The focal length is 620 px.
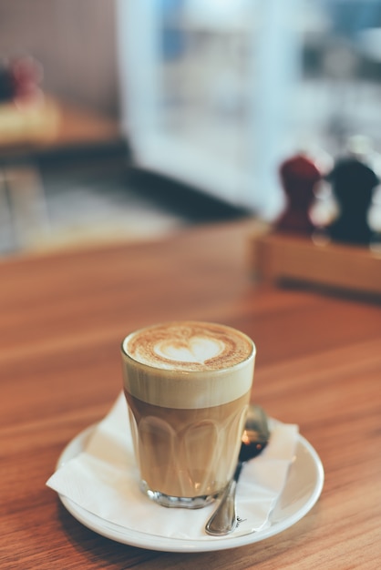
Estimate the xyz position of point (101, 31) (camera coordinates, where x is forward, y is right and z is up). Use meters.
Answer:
(5.21, -0.74, 2.12)

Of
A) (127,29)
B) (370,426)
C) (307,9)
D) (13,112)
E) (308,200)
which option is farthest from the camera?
(127,29)

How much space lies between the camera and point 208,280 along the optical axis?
1.01 meters

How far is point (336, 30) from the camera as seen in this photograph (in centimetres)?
311

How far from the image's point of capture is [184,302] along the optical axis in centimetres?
92

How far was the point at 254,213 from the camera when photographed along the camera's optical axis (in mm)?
3742

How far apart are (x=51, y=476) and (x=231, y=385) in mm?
164

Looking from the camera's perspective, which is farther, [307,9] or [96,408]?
[307,9]

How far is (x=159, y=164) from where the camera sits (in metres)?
5.06

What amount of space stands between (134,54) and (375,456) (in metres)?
5.12

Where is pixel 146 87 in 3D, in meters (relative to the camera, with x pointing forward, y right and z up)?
(5.25, -0.37, 1.66)

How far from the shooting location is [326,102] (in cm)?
340

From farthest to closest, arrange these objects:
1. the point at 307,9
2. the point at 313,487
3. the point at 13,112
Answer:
1. the point at 307,9
2. the point at 13,112
3. the point at 313,487

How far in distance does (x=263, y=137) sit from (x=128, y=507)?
3266 mm

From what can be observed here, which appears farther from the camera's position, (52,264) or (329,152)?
(329,152)

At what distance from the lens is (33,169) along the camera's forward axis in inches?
165

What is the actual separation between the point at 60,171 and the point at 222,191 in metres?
1.62

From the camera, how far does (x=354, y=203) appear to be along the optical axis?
3.06ft

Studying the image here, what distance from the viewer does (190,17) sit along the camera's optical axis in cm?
448

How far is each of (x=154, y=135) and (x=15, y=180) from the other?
233 cm

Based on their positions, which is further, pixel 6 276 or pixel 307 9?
pixel 307 9

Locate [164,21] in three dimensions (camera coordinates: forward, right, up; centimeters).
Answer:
(485, -20, 205)

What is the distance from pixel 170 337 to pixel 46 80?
16.8 feet
